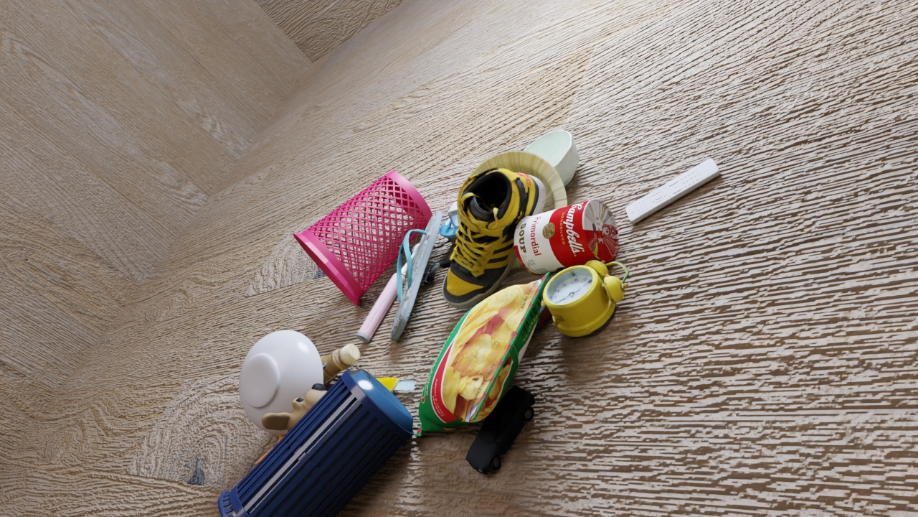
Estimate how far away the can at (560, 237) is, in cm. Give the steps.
Edges: (514, 247), (617, 228)
True size across the view ≈ 14.6 cm
Apparent size = √((617 - 514)² + (247 - 228)²) = 105 px
Focal length ≈ 660 px
Depth = focal length × true size / apparent size = 660 × 14.6 / 105 = 91.8 cm
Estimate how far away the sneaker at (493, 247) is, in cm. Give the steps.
Edges: (524, 173), (449, 304)
True size across the view ≈ 22.4 cm
Apparent size = √((524 - 449)² + (304 - 173)²) = 151 px
Depth = focal length × true size / apparent size = 660 × 22.4 / 151 = 97.9 cm
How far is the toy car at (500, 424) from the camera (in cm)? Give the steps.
Edges: (526, 390), (475, 469)
True size across the view ≈ 11.3 cm
Apparent size = √((526 - 475)² + (469 - 390)²) = 94 px
Depth = focal length × true size / apparent size = 660 × 11.3 / 94 = 79.3 cm
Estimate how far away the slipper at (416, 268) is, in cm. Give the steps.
Edges: (435, 211), (392, 340)
True size across the view ≈ 23.8 cm
Apparent size = √((435 - 392)² + (340 - 211)²) = 136 px
Depth = focal length × true size / apparent size = 660 × 23.8 / 136 = 115.5 cm
